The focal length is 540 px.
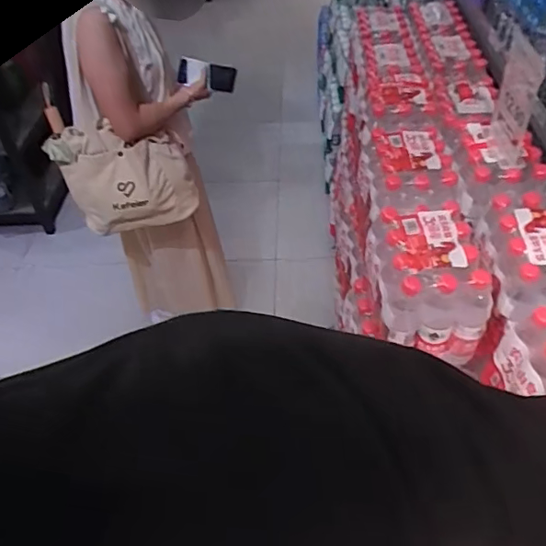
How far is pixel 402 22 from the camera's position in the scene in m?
1.55

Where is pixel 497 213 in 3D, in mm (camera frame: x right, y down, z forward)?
(431, -114, 1026)

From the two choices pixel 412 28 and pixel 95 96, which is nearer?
pixel 95 96

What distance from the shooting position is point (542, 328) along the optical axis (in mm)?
821

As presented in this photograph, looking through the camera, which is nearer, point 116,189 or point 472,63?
point 116,189

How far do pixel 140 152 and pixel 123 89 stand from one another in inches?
5.87

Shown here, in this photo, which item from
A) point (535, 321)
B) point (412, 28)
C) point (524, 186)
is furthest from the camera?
point (412, 28)

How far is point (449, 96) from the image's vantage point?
1.31 meters

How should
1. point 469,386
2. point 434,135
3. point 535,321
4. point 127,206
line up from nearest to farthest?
point 469,386 → point 535,321 → point 434,135 → point 127,206

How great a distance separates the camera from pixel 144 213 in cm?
132.1

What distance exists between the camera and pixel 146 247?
1.66 metres

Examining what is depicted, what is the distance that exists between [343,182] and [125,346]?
4.268 ft

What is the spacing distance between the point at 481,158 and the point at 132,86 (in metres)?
0.78

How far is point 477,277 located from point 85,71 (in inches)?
35.64

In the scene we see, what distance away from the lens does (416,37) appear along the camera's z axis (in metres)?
1.53

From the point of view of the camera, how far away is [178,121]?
1.34 m

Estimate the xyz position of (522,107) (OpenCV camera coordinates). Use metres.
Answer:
(0.474, -0.315, 1.017)

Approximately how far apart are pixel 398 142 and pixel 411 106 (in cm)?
11.3

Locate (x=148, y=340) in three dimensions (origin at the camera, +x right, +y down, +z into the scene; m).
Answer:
(-0.056, 0.030, 0.241)

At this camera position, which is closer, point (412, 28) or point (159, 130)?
point (159, 130)

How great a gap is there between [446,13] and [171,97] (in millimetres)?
900

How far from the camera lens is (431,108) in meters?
1.20

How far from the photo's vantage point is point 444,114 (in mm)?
1249
